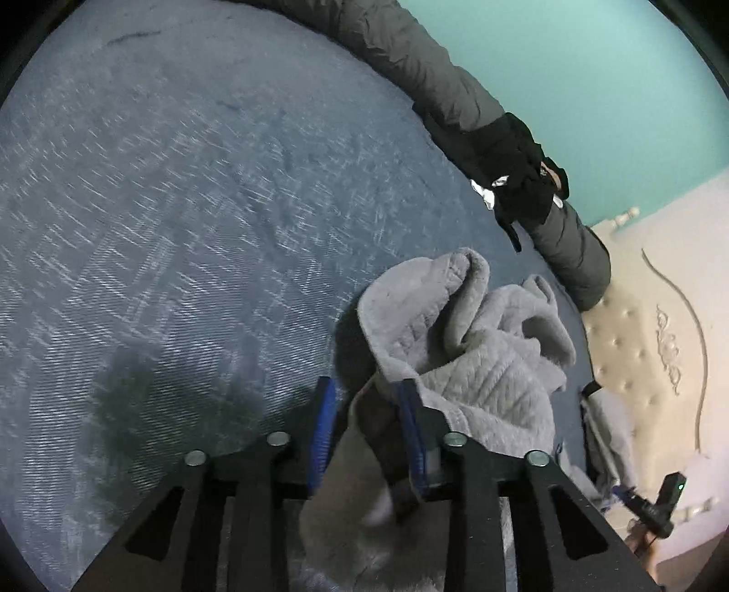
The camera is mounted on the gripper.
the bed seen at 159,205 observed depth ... 4.5 in
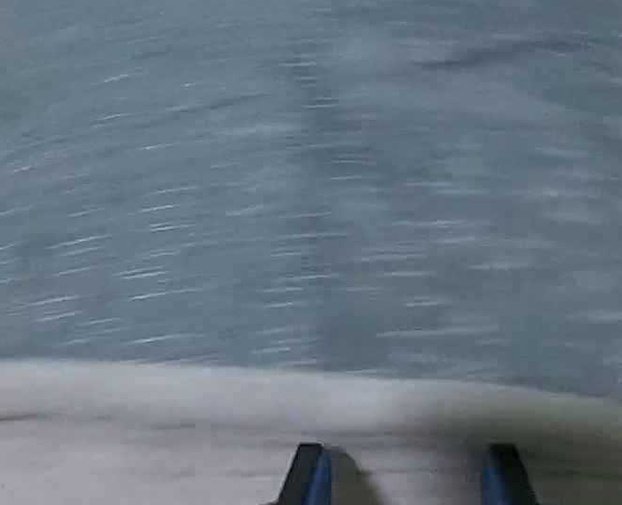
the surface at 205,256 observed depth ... 7.0 in
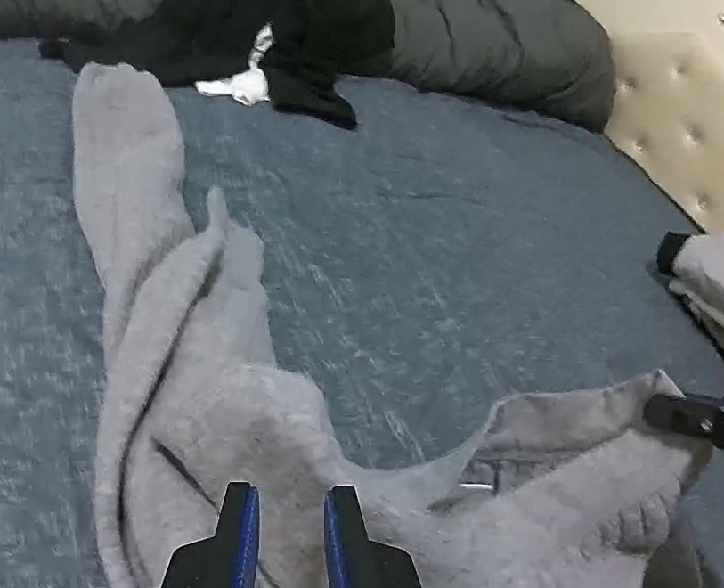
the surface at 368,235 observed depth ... 21.0 in
